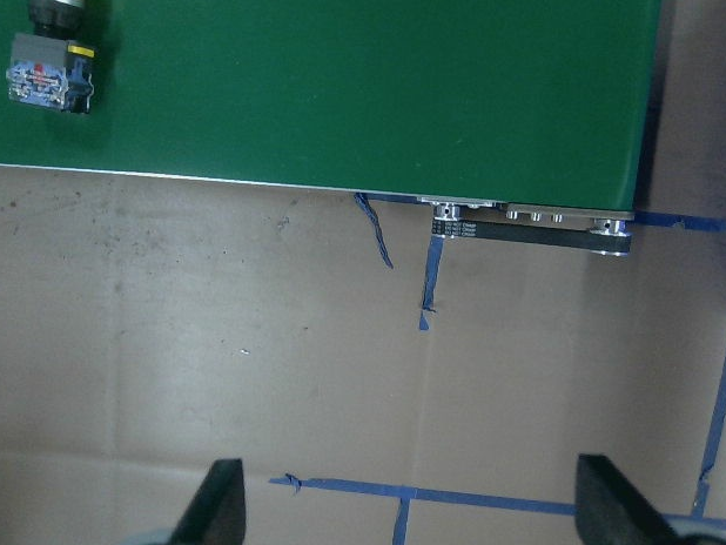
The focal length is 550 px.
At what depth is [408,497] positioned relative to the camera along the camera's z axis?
0.453m

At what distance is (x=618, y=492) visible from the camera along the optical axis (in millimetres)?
123

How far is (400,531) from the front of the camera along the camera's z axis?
1.505 ft

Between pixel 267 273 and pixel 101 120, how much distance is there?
156 mm

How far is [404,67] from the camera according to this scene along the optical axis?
0.332m

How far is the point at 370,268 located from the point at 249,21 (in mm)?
190

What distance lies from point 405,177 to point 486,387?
0.192m

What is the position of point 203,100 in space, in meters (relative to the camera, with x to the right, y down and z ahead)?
(-0.099, -0.107, 0.340)

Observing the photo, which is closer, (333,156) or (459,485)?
(333,156)

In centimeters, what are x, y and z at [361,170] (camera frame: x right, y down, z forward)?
(-0.1, -6.3, 34.1)

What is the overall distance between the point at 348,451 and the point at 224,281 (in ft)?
0.562

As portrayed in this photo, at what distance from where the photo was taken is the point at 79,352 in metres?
0.445

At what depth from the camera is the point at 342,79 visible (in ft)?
1.097

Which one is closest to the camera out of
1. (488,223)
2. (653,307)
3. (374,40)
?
(374,40)

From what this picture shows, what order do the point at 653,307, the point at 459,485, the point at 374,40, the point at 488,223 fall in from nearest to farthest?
the point at 374,40, the point at 488,223, the point at 653,307, the point at 459,485

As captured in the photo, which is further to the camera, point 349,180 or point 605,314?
point 605,314

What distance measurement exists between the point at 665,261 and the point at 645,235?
1.01 inches

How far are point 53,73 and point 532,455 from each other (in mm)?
434

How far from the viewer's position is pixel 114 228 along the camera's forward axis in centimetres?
42.7

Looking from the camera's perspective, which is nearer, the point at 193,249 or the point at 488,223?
the point at 488,223

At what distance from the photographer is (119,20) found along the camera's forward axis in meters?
0.336

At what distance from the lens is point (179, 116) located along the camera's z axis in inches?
13.47

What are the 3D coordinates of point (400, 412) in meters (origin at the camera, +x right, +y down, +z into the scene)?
(0.030, 0.114, 0.442)
